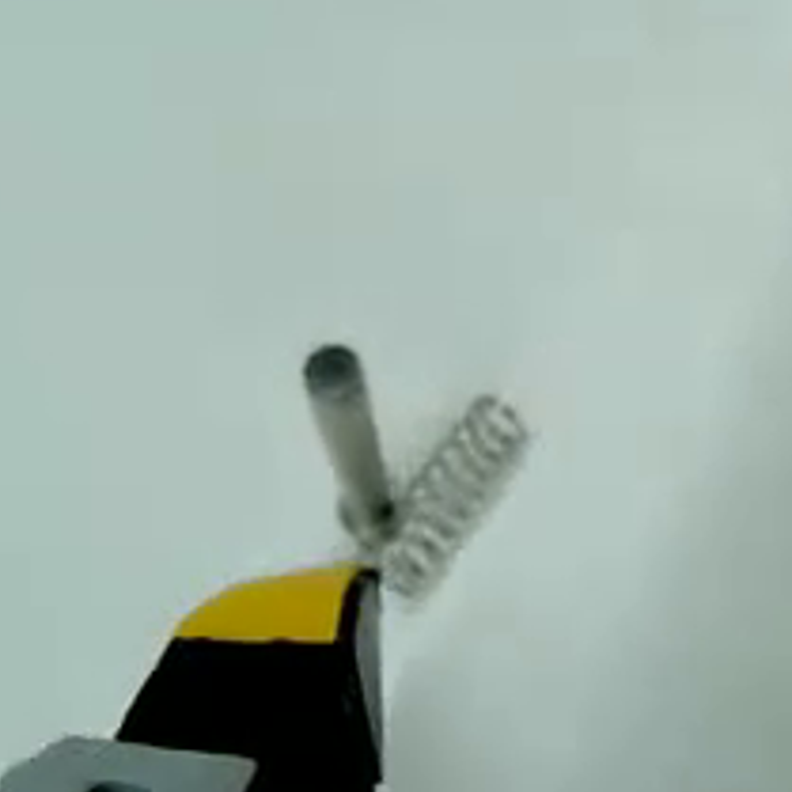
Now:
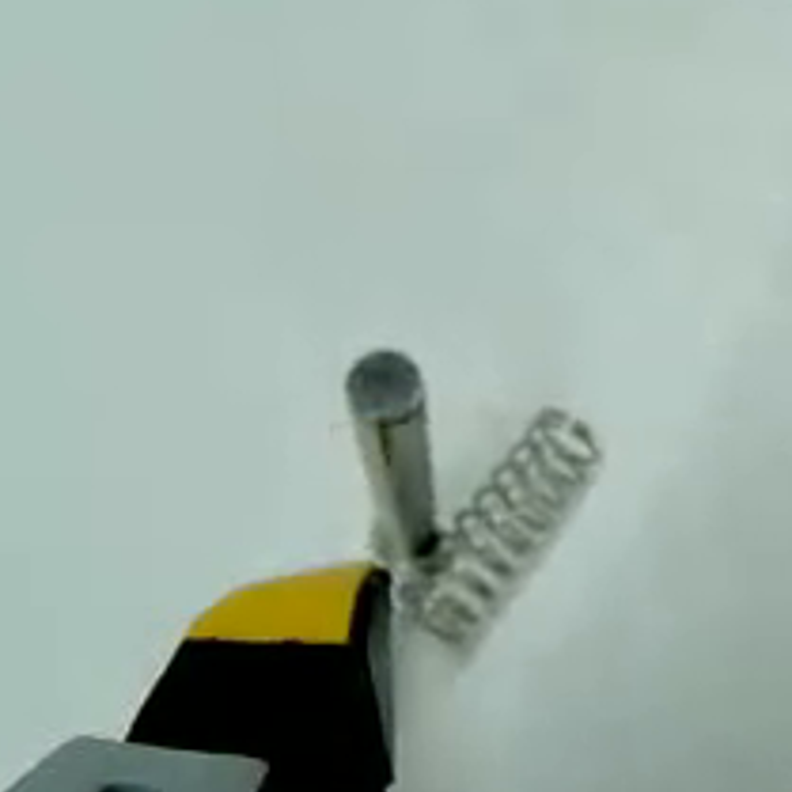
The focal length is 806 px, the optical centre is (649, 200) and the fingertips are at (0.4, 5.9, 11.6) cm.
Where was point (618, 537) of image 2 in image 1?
[560, 511]
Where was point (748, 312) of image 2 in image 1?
[670, 310]
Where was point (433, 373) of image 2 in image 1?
[376, 367]
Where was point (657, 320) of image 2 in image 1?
[585, 319]
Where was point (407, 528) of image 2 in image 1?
[365, 500]
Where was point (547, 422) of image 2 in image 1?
[482, 407]
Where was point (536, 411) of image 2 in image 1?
[473, 397]
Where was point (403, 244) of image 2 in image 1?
[359, 262]
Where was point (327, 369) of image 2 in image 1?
[287, 370]
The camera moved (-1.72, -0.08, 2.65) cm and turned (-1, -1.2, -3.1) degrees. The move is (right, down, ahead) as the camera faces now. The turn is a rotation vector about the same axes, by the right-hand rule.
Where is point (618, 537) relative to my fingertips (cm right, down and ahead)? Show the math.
Same point in image 1: (560, 511)
Lens distortion: too large to triangulate
Depth ≈ 15.4 cm
Right of the camera ≈ -0.6 cm
Down from the camera ≈ 6.9 cm
Offset = (right, down, depth) - fingertips = (-0.6, 6.9, 15.4) - (0.4, 5.9, 11.6) = (-1.0, 1.0, 3.8) cm
Would the fingertips close on that exact spot? no
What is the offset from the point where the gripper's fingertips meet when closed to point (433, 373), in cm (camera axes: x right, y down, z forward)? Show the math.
Same point in image 1: (376, 367)
Lens distortion: too large to triangulate
Depth ≈ 17.5 cm
Right of the camera ≈ -4.9 cm
Down from the camera ≈ 3.9 cm
Offset = (right, down, depth) - fingertips = (-4.9, 3.9, 17.5) - (0.4, 5.9, 11.6) = (-5.3, -2.0, 5.9) cm
Would the fingertips close on that exact spot? no
